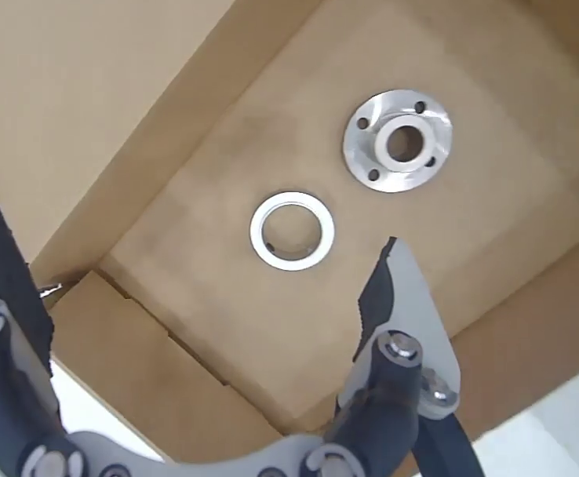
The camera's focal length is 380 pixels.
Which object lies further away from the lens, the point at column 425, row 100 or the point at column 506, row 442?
point at column 506, row 442

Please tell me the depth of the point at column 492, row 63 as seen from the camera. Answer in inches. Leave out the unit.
8.7

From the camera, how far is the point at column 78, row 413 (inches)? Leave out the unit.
11.6

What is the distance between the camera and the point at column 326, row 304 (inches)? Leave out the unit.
10.3

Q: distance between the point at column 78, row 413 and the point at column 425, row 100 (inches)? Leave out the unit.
13.6

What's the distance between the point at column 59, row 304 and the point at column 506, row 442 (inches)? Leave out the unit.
12.6

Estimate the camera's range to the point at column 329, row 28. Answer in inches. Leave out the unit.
8.4

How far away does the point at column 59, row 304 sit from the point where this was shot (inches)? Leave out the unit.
8.5

